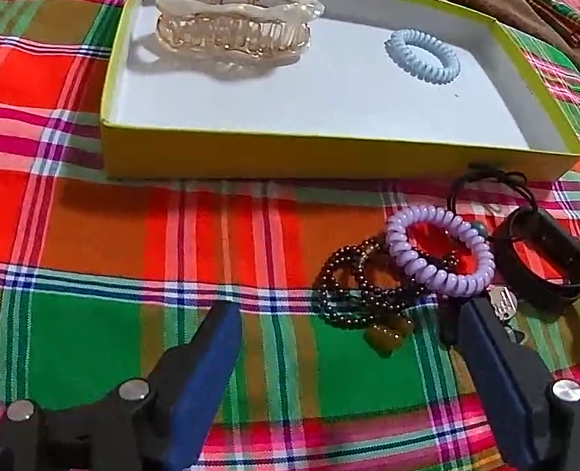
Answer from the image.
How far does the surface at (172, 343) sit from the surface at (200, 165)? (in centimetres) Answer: It's about 7.2 cm.
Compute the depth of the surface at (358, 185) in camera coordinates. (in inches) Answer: Maybe 7.9 in.
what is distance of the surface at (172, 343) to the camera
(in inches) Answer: 5.6 in or so.
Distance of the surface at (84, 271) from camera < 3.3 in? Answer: no
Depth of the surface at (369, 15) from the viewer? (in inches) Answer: Roughly 10.7 in from the viewpoint.
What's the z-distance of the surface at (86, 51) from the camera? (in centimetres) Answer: The camera is 19.8 cm from the surface at (86, 51).
